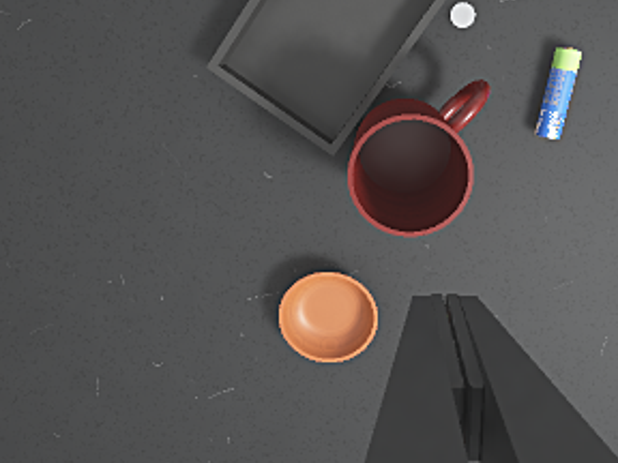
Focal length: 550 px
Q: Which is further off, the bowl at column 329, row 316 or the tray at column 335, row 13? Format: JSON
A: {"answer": "bowl"}
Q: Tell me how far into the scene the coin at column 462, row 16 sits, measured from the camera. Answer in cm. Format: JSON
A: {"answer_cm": 37.5}
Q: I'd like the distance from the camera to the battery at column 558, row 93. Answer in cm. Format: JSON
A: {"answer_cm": 36.8}
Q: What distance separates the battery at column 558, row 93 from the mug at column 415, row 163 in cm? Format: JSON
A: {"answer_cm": 11.8}
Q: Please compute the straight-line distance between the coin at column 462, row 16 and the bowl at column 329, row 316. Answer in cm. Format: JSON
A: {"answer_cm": 26.1}
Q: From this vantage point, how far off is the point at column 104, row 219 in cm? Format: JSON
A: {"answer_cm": 46.7}
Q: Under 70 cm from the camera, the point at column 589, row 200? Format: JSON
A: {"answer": true}
